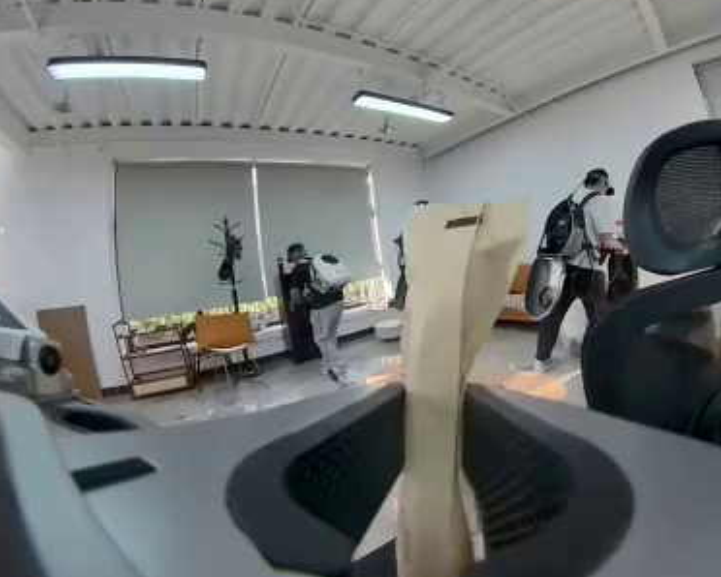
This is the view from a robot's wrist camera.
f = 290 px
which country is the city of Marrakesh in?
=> Morocco
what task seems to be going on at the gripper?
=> Holding a beige paper-like item
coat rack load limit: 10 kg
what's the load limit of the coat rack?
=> The coat rack's load limit is 10 kg.
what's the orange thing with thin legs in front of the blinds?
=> It's a chair.
I'd like to know how much farther pixel <307, 72> is than the flat beige paper-wrapped toothbrush located at <446, 335> from where the camera is.
=> 231 centimeters.
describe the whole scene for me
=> A bright white room with a corrugated ceiling, strip lights and large window blinds pulled most of the way down. A tall beige paper-like item stands up between dark gripper fingers in the foreground. Behind it, people wearing backpacks and headgear are around the room, along with some chairs and a coat rack.
